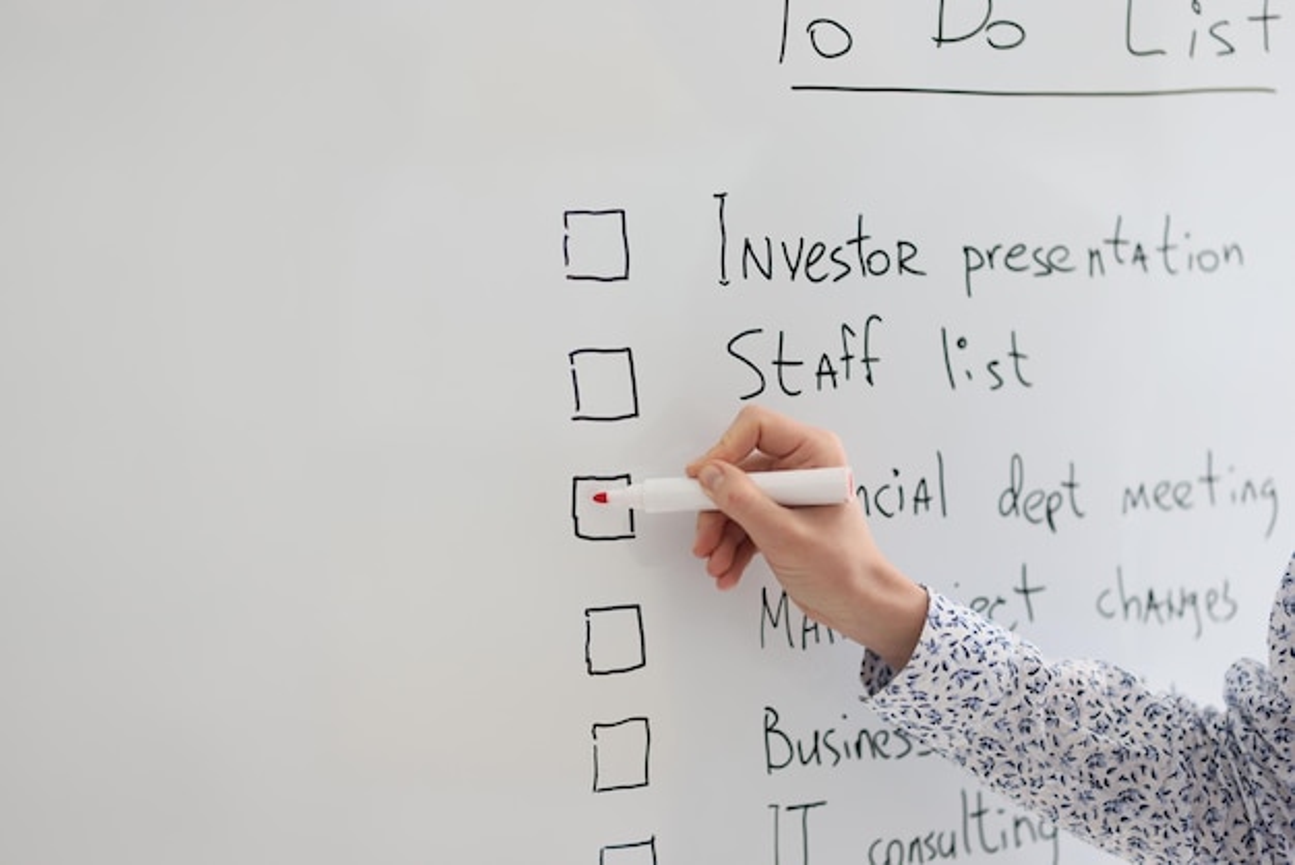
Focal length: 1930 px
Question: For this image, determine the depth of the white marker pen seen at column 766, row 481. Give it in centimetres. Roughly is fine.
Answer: 97

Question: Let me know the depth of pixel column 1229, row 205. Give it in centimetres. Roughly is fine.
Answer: 112

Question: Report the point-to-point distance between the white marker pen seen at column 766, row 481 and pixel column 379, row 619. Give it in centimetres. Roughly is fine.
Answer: 20

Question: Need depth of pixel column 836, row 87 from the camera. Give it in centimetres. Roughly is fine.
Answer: 102

